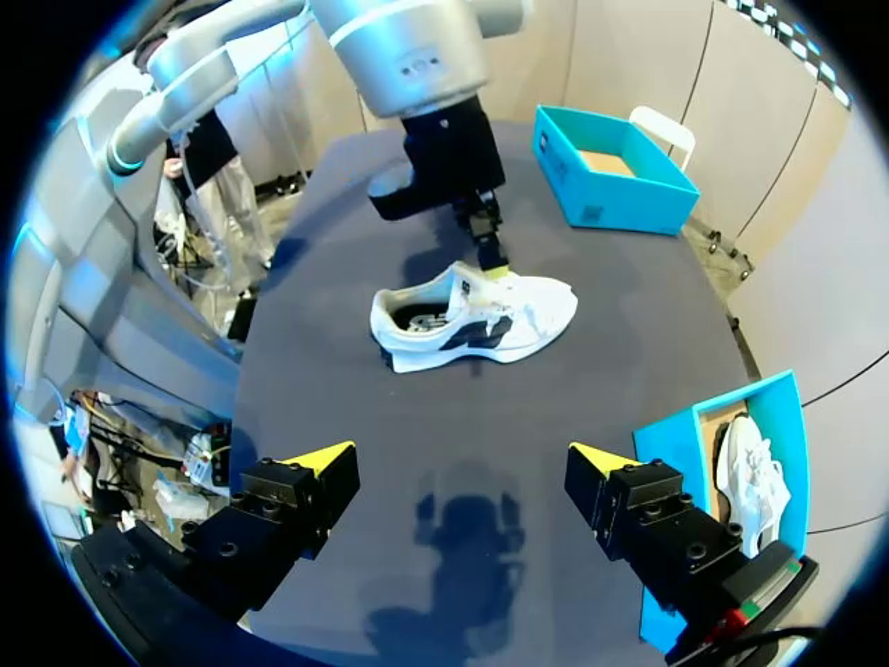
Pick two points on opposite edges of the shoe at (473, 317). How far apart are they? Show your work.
Physical span ≈ 12.6 cm
Endpoints: (469, 266), (477, 357)
Apparent span = √((477 − 469)² + (357 − 266)²) = 91 px
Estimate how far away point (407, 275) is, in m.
0.489
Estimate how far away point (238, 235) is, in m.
1.234
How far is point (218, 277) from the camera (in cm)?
154.2
